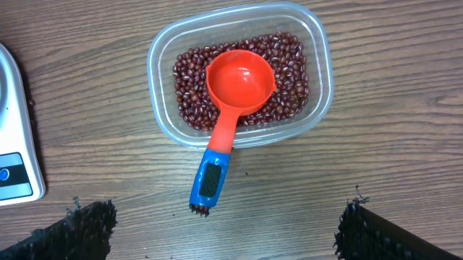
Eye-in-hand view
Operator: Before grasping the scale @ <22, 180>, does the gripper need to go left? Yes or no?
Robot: yes
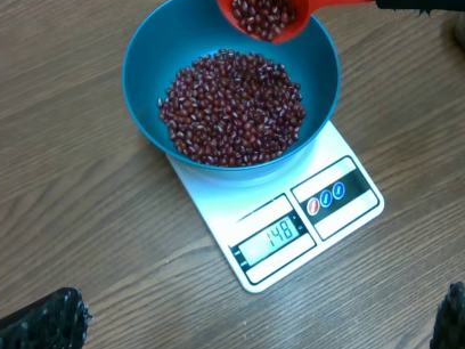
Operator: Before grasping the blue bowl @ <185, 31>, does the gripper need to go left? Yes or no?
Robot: yes
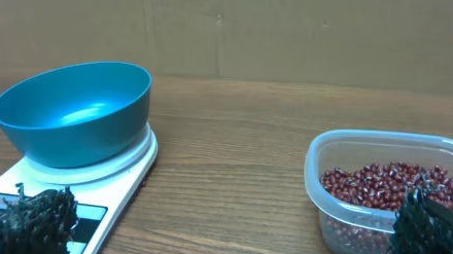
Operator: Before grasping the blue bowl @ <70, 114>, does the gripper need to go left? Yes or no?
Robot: yes
